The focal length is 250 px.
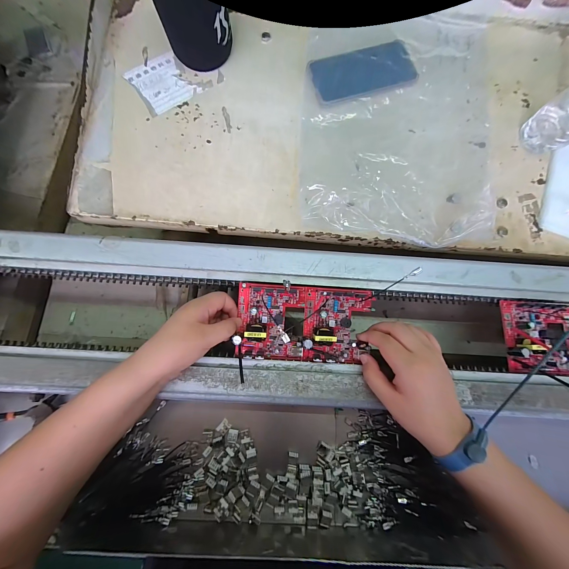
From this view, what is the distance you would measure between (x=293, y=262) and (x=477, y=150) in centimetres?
34.0

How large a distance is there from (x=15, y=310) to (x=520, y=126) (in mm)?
877

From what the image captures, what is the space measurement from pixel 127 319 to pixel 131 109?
1.055ft

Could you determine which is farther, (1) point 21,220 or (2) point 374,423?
(1) point 21,220

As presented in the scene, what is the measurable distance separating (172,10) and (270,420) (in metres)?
0.704

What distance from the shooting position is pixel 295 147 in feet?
1.208

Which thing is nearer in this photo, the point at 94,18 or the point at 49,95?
the point at 94,18

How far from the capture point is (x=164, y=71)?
37.7 centimetres

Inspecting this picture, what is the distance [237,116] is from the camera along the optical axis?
0.371m

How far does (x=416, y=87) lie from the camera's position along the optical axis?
0.384m

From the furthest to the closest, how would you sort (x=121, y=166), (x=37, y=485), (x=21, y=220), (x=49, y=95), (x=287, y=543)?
(x=49, y=95) → (x=21, y=220) → (x=121, y=166) → (x=287, y=543) → (x=37, y=485)

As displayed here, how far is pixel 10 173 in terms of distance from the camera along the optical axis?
18.86 inches

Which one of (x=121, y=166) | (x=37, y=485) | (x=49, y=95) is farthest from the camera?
(x=49, y=95)

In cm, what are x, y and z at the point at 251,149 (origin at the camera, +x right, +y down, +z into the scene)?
(-4.9, -20.0, 36.7)

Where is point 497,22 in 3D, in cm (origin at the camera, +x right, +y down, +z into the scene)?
(35.2, -43.3, 41.1)

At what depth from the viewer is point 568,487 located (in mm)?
343

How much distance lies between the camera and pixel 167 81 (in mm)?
374

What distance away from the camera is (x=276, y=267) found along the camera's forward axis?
329 millimetres

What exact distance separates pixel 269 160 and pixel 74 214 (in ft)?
0.915

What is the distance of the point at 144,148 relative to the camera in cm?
35.4

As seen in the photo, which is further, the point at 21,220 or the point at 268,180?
the point at 21,220

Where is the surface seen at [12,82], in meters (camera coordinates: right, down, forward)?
(-0.557, -0.413, 0.508)

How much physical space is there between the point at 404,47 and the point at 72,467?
68.8cm
